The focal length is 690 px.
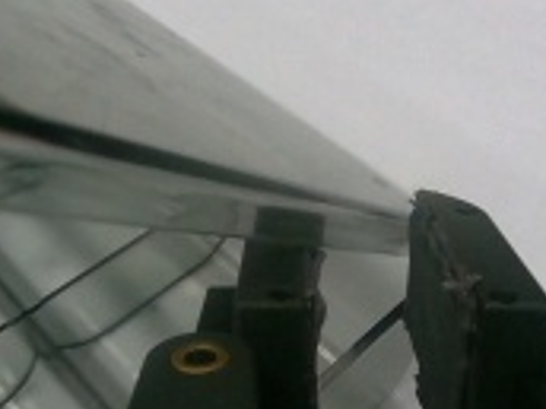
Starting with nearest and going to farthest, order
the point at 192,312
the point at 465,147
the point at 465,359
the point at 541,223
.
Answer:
the point at 465,359 < the point at 192,312 < the point at 541,223 < the point at 465,147

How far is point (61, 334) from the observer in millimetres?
172

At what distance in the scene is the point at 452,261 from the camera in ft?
0.280

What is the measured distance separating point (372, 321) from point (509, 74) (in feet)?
0.401

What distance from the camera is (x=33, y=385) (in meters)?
0.162

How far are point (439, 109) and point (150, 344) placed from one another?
5.05 inches

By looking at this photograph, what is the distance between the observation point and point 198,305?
0.178 meters

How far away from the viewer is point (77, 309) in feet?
0.582

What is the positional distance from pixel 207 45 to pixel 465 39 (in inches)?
3.87

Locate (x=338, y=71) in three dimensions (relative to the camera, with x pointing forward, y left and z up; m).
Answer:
(0.250, -0.024, 0.048)

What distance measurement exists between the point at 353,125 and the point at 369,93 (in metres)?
0.018

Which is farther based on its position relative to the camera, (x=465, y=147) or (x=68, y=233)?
(x=465, y=147)

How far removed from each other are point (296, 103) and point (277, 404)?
169 millimetres

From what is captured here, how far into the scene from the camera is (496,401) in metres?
0.076

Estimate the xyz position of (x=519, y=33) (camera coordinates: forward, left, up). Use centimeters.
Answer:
(26.9, -9.7, 6.7)

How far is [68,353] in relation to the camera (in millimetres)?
169

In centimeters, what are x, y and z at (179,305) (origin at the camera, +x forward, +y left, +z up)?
(17.8, 2.4, -2.6)

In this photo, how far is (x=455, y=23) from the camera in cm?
27.1

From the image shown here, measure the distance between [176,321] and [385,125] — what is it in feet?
0.329

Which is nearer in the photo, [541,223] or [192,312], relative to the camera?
[192,312]

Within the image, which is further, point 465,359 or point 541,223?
point 541,223

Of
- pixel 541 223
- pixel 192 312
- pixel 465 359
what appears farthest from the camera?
pixel 541 223

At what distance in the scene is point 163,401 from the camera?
6.5 cm
